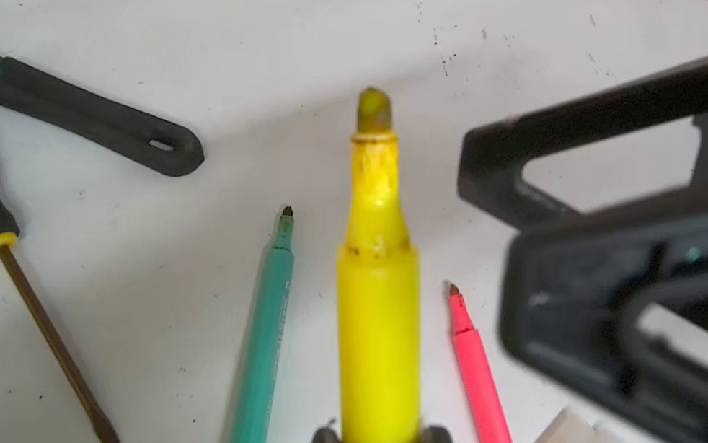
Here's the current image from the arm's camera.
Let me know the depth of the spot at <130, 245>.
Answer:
The spot at <130, 245> sits about 24.7cm away.
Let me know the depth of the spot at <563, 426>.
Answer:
The spot at <563, 426> sits about 26.3cm away.
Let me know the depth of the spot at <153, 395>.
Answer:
The spot at <153, 395> sits about 22.7cm away.
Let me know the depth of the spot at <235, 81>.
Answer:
The spot at <235, 81> sits about 29.4cm away.
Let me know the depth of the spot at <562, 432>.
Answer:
The spot at <562, 432> sits about 26.2cm away.
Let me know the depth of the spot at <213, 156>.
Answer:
The spot at <213, 156> sits about 27.3cm away.
